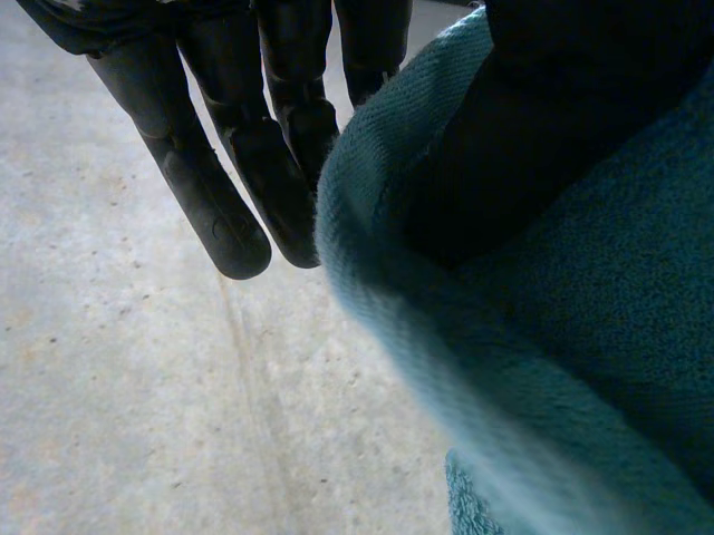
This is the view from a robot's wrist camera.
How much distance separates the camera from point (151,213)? About 80.8 cm
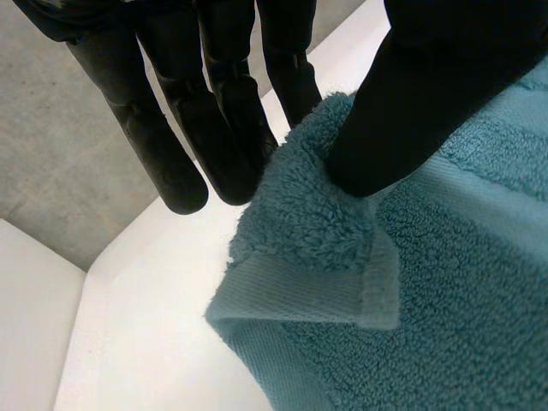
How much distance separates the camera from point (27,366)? About 33.0 cm
